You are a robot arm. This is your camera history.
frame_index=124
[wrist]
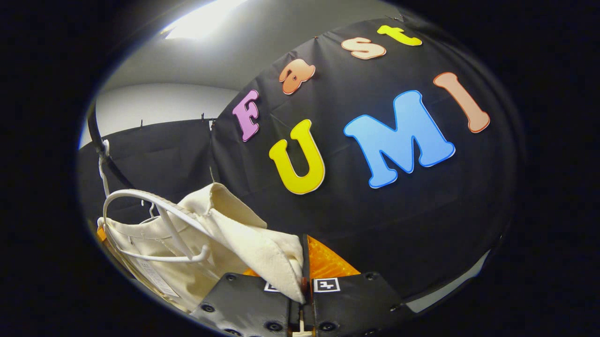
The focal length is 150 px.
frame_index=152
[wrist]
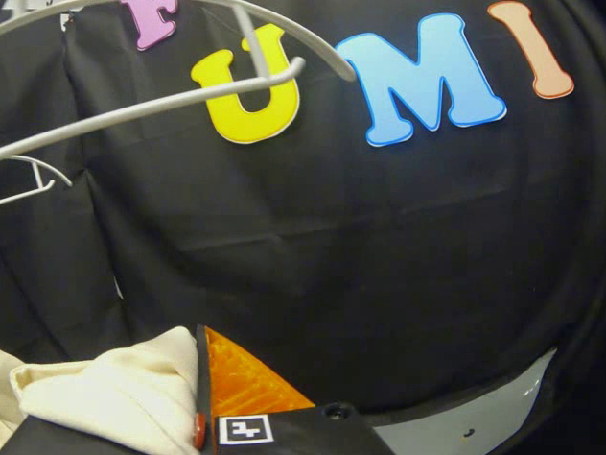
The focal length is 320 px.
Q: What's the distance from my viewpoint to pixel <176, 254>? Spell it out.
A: Eighty-one centimetres.
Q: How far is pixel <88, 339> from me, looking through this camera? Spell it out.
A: Seventy-three centimetres.
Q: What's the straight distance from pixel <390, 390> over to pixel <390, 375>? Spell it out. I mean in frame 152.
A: Nine centimetres.
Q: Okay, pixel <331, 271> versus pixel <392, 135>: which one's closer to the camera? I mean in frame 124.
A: Pixel <331, 271>.
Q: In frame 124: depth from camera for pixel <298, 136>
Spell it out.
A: Sixty-one centimetres.
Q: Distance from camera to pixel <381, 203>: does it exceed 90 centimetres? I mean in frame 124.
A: No.
